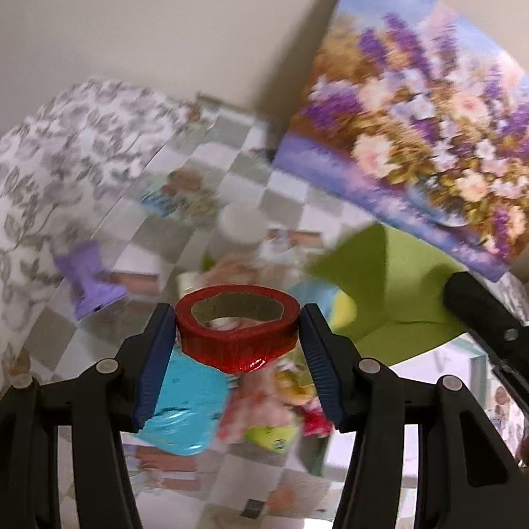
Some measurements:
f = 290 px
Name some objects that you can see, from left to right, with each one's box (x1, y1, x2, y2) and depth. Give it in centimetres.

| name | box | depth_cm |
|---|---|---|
| purple plastic object | [54, 240, 128, 320] | 27.9 |
| blue plastic package | [135, 345, 230, 456] | 19.7 |
| white cup | [207, 202, 269, 261] | 27.8 |
| pink cloth | [217, 364, 293, 444] | 23.8 |

